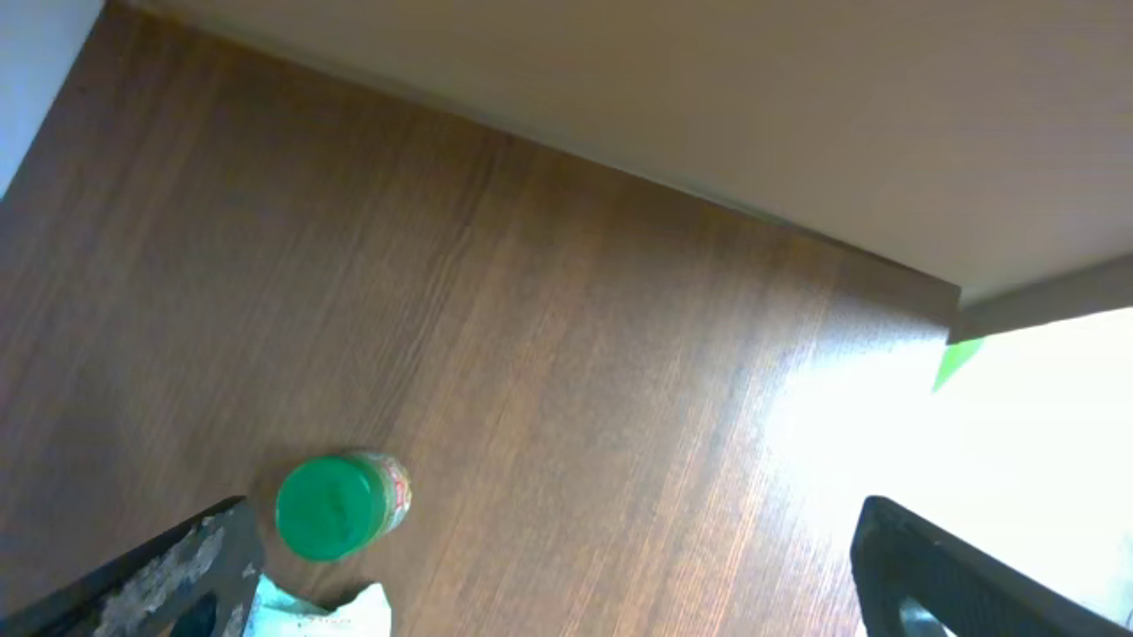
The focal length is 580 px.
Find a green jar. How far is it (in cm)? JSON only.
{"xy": [344, 496], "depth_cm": 37.1}
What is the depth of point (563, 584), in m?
0.43
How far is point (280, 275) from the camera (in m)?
0.49
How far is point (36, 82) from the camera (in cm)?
51.0
